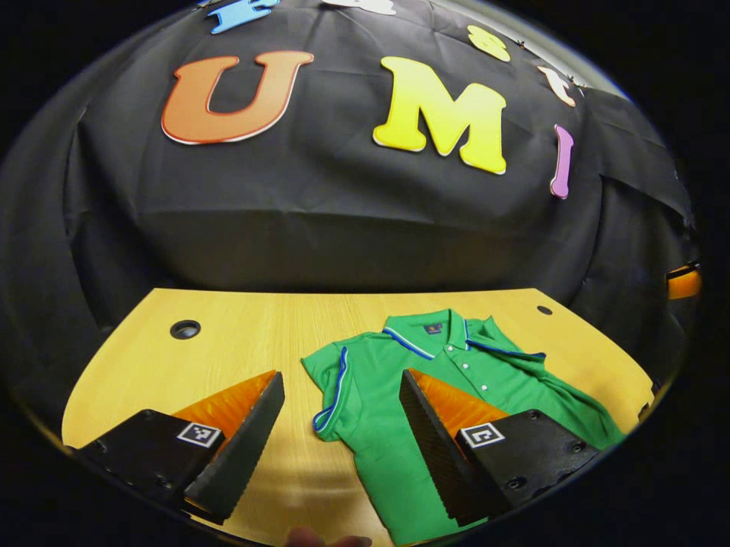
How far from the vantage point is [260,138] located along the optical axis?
1.113 feet

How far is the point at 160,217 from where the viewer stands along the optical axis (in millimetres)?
328

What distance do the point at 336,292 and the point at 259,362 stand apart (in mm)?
258

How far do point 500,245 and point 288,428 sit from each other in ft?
2.038

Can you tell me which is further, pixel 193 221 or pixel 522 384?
pixel 193 221

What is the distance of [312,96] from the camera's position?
32.9 centimetres

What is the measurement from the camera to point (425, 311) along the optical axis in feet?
1.524

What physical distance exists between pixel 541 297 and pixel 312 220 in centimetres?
70.0

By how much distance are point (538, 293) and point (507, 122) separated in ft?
1.906

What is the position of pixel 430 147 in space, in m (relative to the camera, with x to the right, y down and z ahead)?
(0.134, -0.286, 0.414)

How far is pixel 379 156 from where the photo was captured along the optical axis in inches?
15.79

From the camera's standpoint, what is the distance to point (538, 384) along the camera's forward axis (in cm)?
25.3

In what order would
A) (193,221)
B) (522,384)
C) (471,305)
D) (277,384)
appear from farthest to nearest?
(471,305) > (193,221) > (522,384) > (277,384)

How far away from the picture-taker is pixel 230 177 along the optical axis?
35.0cm

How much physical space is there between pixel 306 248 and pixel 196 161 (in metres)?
0.290

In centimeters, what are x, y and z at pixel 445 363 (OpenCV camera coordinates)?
(12.0, 14.8, 32.0)

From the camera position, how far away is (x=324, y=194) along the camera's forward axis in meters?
0.408

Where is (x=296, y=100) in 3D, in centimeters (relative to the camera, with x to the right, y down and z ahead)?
(-11.8, -36.2, 32.6)

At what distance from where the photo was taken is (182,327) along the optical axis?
0.956ft

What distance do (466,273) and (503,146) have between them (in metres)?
0.380

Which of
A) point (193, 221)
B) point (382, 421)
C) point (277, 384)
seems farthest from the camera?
point (193, 221)

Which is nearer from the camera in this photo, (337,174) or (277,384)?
(277,384)
